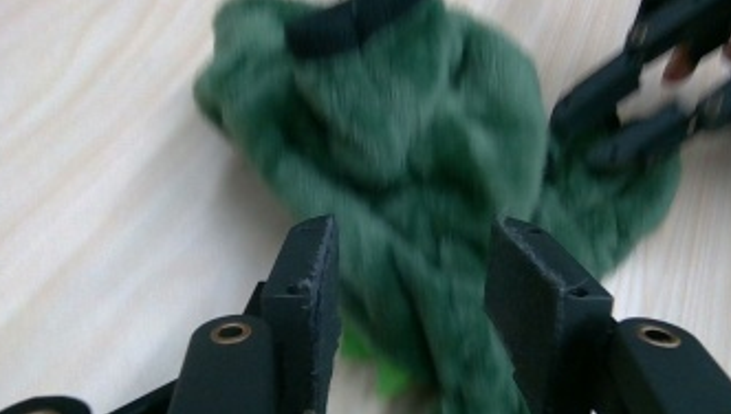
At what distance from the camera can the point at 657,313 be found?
0.688 feet

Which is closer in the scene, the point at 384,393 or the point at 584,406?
the point at 584,406

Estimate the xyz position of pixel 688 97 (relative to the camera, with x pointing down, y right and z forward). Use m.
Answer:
(-0.067, 0.198, 0.291)

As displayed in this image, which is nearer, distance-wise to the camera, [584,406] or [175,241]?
[584,406]

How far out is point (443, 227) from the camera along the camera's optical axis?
171mm

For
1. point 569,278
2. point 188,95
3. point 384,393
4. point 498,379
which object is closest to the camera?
point 569,278

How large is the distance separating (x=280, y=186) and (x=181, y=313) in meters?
0.061

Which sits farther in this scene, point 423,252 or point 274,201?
point 274,201

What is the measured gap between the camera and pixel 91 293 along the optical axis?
0.176m

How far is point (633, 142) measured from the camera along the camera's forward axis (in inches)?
7.22

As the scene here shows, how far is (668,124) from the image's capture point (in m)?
0.178

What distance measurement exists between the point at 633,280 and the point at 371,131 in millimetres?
145

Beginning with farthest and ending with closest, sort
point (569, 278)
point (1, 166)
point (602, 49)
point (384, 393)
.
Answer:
point (602, 49)
point (1, 166)
point (384, 393)
point (569, 278)

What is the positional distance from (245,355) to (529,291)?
4.9cm

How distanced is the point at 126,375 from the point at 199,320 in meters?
0.030

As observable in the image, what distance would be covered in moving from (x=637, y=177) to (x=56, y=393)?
227 mm

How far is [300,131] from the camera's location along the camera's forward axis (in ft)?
0.583

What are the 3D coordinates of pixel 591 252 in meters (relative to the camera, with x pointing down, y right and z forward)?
(0.018, 0.087, 0.183)

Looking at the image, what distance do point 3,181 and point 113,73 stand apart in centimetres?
7.1

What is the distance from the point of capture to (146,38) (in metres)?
0.249

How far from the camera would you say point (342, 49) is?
16.5 centimetres

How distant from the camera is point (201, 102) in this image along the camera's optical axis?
20.5cm

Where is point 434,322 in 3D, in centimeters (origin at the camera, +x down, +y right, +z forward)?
(3.7, 2.2, 15.3)
